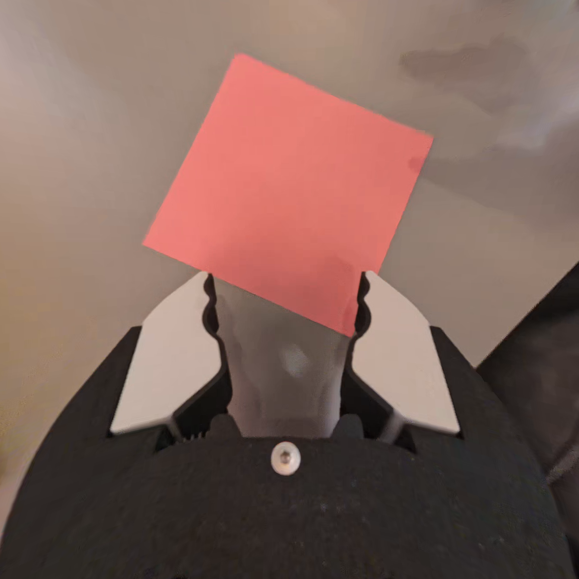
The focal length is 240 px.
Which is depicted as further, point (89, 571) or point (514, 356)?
point (514, 356)

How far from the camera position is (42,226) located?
6.36 inches

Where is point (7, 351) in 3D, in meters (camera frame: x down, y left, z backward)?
(0.039, 0.179, -0.154)

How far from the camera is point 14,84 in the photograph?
168 millimetres

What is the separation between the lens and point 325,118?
0.174 m

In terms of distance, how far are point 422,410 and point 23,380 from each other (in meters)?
0.223

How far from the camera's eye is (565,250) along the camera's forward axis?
17.3 centimetres

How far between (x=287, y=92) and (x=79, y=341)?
221 mm

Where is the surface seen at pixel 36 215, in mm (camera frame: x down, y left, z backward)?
(-49, 169, -162)

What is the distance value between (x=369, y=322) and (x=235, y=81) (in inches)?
7.62

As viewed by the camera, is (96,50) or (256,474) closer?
(256,474)

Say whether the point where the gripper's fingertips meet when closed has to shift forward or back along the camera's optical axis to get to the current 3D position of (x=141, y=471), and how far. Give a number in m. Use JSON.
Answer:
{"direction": "back", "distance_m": 0.096}

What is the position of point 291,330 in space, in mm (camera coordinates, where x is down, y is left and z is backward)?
(28, -1, -163)

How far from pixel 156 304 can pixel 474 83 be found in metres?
0.277

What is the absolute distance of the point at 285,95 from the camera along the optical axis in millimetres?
174

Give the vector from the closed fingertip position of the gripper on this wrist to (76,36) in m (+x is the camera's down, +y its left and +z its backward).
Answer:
(-0.169, 0.149, -0.029)

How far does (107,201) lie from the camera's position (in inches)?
6.48

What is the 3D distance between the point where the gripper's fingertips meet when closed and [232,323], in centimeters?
5.2

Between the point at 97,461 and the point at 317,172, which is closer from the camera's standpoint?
the point at 97,461

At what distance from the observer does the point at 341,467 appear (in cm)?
4.7

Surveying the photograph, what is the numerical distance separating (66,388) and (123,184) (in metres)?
0.138

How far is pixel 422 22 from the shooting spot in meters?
0.180

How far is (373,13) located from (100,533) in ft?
0.974

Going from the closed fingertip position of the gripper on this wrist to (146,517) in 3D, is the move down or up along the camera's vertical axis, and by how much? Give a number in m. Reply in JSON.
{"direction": "down", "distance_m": 0.049}

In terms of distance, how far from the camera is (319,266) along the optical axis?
0.548ft
